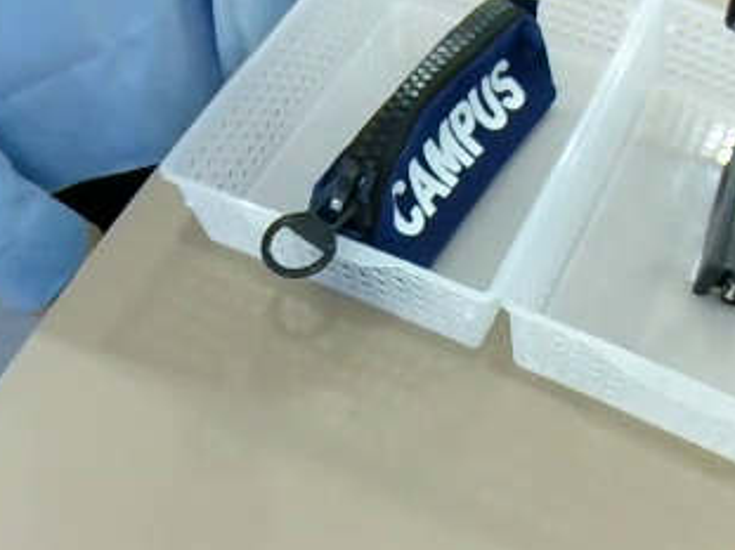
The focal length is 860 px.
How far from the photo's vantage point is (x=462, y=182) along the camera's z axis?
21.36 inches

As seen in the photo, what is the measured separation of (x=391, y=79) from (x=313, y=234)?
0.707ft

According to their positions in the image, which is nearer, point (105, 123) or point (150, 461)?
point (150, 461)

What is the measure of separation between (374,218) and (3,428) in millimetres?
261

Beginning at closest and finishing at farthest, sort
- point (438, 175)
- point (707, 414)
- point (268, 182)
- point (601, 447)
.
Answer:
point (707, 414) → point (601, 447) → point (438, 175) → point (268, 182)

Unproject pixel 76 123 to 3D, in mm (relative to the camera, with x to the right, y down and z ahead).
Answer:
(-217, -119, 619)

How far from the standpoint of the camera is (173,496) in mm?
463

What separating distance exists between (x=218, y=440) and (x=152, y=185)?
203mm

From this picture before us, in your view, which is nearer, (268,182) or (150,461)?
(150,461)

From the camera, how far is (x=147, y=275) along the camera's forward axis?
0.548 m

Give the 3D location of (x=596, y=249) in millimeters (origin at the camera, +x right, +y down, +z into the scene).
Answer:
(145, -19, 532)

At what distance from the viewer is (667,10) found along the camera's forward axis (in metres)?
0.561

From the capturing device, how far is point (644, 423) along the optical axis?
466 millimetres

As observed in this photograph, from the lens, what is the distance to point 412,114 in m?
0.489

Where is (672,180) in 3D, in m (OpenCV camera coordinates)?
(0.206, -0.068, 0.558)

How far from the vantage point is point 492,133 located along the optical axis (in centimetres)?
56.2

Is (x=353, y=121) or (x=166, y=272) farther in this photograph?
(x=353, y=121)

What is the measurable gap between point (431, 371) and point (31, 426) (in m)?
0.245

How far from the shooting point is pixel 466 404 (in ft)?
1.577

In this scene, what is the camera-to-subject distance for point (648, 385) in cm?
42.0

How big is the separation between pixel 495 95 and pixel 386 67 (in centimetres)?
10.3

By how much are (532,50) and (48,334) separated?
375 millimetres

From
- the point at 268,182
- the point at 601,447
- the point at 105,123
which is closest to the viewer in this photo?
the point at 601,447
